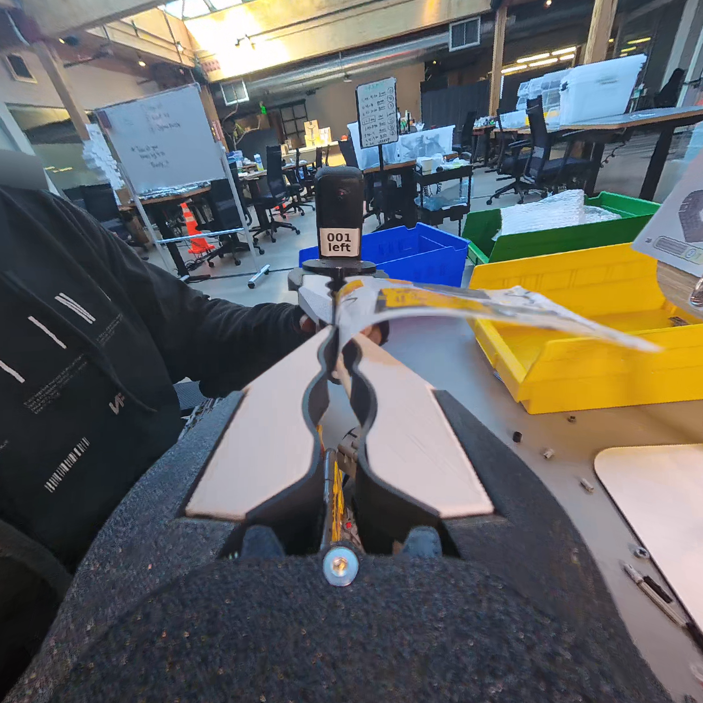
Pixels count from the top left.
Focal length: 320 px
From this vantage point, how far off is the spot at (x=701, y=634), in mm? About 188mm from the camera.
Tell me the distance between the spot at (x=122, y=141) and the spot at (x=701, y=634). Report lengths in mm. Approximately 3684mm.
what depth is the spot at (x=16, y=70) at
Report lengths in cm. 460.9cm.
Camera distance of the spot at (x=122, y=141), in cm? Depth: 259.5cm.
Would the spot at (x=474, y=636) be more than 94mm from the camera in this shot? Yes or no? no
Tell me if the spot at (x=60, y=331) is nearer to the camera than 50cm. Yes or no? yes
